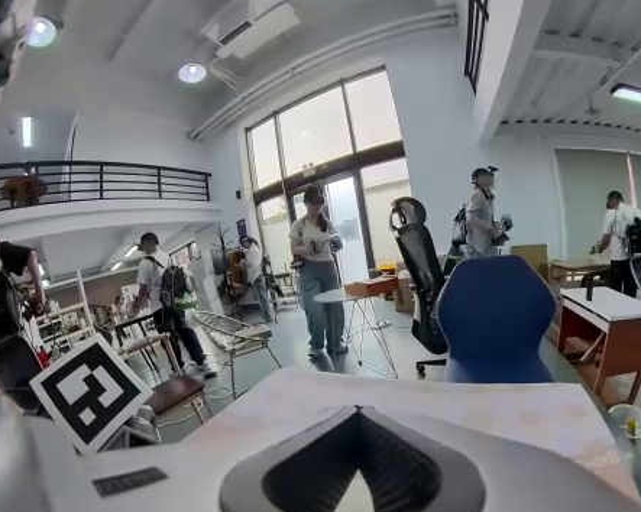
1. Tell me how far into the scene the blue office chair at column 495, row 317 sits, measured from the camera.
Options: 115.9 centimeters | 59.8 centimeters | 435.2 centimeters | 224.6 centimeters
59.8 centimeters
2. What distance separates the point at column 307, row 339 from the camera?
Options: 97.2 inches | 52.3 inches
97.2 inches
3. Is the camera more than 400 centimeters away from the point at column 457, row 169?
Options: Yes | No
No
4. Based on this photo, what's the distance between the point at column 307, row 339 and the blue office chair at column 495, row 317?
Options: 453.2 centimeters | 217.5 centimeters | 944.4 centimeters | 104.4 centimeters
217.5 centimeters
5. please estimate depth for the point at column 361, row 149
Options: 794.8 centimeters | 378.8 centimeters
378.8 centimeters
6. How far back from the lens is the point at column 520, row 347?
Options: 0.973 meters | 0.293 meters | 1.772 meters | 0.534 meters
0.534 meters
